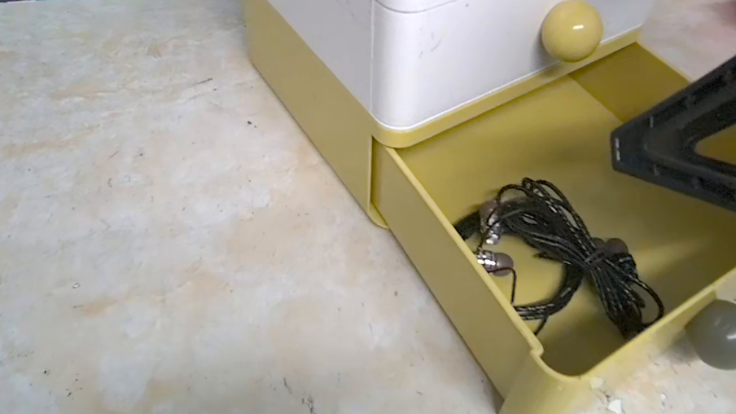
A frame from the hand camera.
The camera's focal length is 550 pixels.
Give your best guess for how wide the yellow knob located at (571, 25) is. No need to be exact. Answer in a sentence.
The real width of the yellow knob located at (571, 25) is roughly 3 centimetres.
